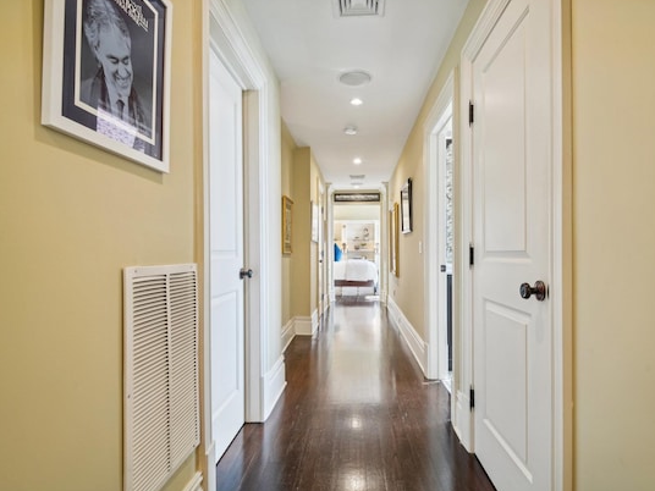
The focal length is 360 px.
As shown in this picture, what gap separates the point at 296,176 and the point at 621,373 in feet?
13.5

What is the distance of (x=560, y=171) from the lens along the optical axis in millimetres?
1045

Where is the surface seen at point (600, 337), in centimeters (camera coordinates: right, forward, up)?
(71, 90, -24)

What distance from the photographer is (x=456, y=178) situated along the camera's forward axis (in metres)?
2.04

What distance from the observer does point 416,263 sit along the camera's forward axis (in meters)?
3.72

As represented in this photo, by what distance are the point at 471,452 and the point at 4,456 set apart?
185cm

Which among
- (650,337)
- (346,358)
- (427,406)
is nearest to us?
(650,337)

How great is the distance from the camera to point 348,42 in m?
2.24

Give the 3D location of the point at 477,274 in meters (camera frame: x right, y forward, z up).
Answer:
(0.74, 1.74, -0.14)

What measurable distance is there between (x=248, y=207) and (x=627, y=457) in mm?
2008

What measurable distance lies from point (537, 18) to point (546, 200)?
0.60 metres

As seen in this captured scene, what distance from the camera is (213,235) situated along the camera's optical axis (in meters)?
1.74

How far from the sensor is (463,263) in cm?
191

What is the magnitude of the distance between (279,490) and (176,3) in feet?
6.32

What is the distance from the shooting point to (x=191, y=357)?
4.19 feet

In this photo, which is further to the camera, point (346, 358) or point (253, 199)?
point (346, 358)

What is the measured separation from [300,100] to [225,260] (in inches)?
73.2

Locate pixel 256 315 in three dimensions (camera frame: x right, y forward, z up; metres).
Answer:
(-0.44, 2.21, -0.43)

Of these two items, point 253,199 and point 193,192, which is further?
point 253,199

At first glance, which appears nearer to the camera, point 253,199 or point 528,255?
point 528,255

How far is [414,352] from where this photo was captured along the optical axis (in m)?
3.54

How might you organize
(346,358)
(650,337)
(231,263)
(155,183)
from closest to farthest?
(650,337) < (155,183) < (231,263) < (346,358)

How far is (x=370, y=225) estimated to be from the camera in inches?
441
